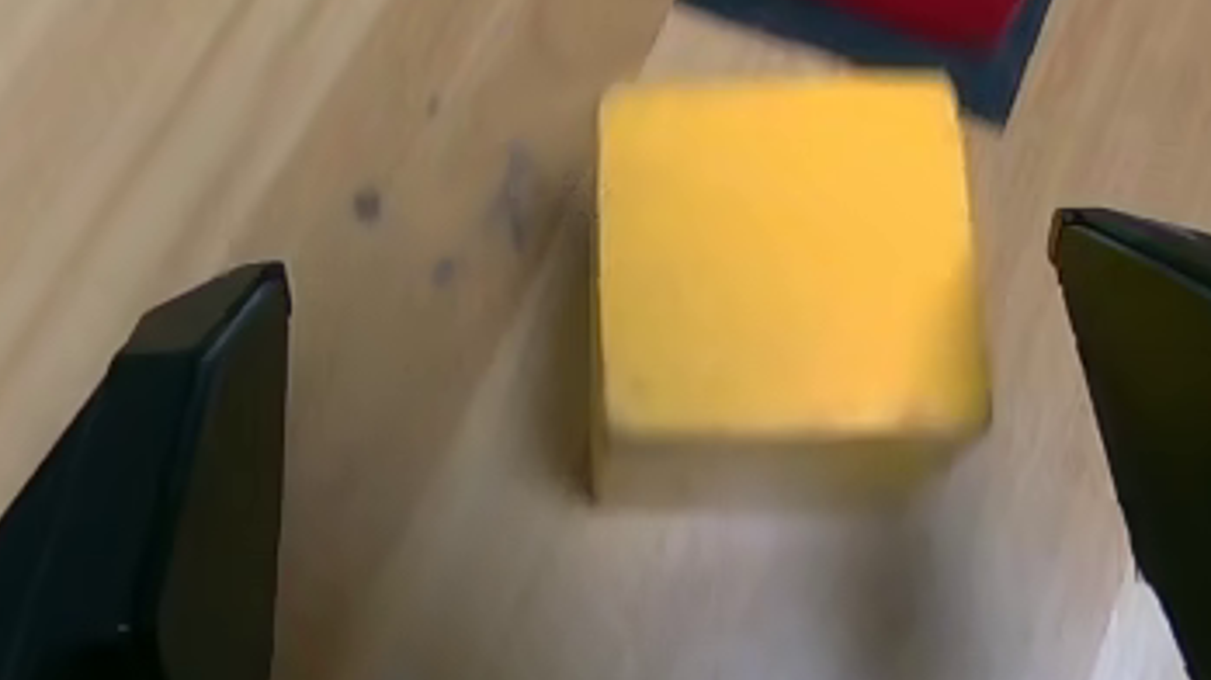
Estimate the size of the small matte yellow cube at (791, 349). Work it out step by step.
True size ≈ 4.5 cm
Endpoints: (791, 81), (791, 501)
Size in pixels = 501 - 81 = 420 px
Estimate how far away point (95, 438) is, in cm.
9.0
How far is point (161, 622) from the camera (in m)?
0.076
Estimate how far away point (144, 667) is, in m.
0.076
